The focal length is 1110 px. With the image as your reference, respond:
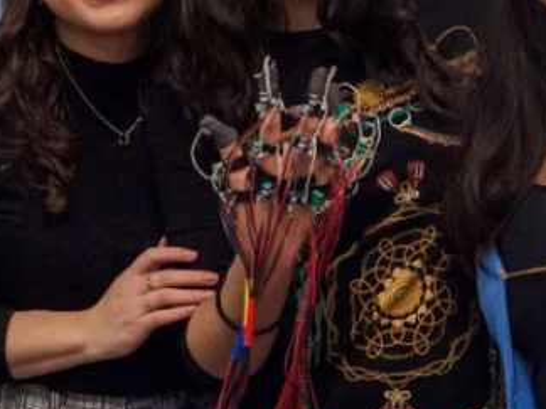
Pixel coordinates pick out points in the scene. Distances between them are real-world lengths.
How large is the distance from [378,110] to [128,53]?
386 mm

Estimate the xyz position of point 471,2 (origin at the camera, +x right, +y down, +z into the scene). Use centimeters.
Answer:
(32, -32, 176)

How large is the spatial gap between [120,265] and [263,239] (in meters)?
0.47

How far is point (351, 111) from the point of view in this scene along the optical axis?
4.55ft

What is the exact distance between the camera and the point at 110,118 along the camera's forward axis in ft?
5.22

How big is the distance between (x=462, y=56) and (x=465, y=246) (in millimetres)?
385

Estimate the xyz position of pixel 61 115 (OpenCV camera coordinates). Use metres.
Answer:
(-0.30, -0.13, 1.57)

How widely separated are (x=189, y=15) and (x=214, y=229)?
30 centimetres

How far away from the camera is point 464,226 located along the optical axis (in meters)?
1.38

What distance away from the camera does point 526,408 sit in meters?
1.37

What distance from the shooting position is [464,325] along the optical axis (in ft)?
4.88

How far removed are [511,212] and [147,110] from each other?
0.52m

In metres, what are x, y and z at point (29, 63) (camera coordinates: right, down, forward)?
(-0.35, -0.20, 1.57)

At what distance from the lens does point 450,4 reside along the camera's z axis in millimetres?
1763

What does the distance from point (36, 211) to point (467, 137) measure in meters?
0.61

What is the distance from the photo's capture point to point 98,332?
1.49 metres

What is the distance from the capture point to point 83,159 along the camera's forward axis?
1571 mm

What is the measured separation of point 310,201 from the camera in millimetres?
1119
